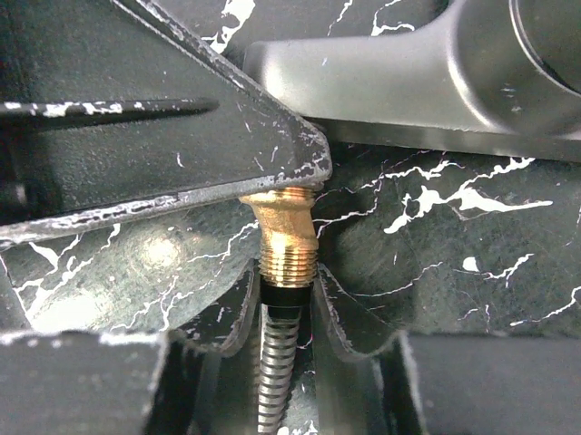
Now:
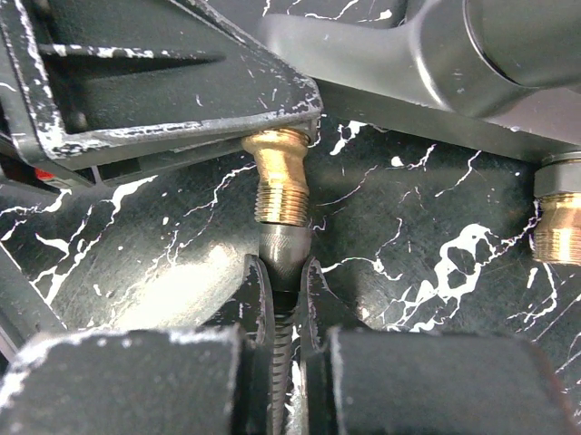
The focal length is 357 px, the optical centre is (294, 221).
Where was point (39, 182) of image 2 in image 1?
moved
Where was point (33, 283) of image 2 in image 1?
[17, 290]
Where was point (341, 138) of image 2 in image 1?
[402, 212]
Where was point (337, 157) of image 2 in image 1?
[390, 236]
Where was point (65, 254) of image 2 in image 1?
[54, 268]
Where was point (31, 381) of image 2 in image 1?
on the gripper
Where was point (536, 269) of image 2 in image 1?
out of view
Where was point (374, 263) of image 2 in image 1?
hidden
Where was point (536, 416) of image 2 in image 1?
on the gripper
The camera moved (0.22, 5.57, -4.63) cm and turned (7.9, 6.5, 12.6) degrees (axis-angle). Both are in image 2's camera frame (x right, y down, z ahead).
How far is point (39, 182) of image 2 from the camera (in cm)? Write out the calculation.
Match in image 1: it moved, so can't triangulate
Depth ≈ 10.6 cm
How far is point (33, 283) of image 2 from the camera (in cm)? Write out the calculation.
Match in image 1: (17, 290)
Lens distortion: small
Corrected for the turn = (17, 290) rotated by (-7.9, -6.5, -12.6) degrees = (-40, 427)
Shift in y = 427 - 283 = 144 px
Pixels from centre = 427 - 221 = 206 px
Depth = (focal length · move down - pixels from centre · move ahead) / shift = (357 · 5.57 - 206 · (-4.63)) / 144 = (1988.49 - (-953.78)) / 144 = 2942.27 / 144 = 20.4 cm
